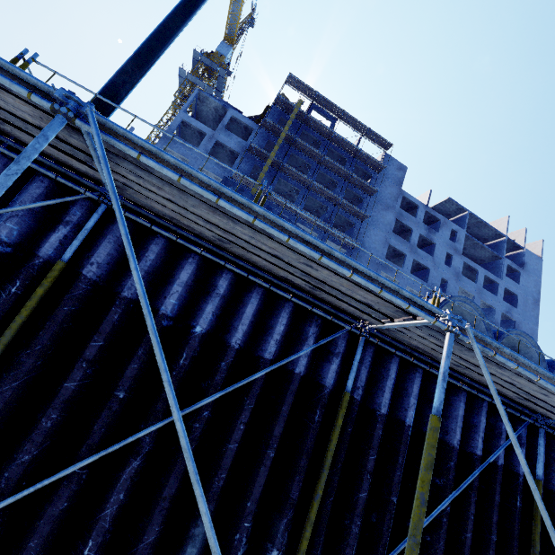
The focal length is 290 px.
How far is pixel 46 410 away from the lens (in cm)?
304

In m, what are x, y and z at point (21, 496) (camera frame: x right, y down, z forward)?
(-2.48, 2.12, 2.77)

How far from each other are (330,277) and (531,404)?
4.30m

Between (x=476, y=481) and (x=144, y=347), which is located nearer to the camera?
(x=144, y=347)

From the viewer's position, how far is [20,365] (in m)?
3.03

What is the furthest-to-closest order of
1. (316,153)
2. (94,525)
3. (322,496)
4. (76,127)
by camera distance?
(316,153) → (322,496) → (94,525) → (76,127)

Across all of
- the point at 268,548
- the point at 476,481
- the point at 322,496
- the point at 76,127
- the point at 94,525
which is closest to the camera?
the point at 76,127

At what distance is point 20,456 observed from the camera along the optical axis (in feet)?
9.45

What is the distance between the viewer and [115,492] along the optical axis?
10.1 feet

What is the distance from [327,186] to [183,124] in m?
18.9

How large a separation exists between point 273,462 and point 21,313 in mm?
3404

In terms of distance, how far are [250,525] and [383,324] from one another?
9.85 ft

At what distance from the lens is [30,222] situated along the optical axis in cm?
340

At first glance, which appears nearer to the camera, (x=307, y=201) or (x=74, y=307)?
(x=74, y=307)

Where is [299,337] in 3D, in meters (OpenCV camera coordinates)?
(0.33, 0.88, 4.26)

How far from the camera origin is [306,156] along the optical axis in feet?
114

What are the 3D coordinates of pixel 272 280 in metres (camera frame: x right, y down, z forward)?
(-0.07, 0.04, 4.09)

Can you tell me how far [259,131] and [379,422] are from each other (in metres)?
35.1

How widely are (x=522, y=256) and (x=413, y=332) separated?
55.4 m

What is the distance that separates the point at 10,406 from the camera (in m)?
2.97

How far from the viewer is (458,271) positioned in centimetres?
3955

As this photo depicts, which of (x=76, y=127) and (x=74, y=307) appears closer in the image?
(x=76, y=127)

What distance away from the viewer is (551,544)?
195 inches
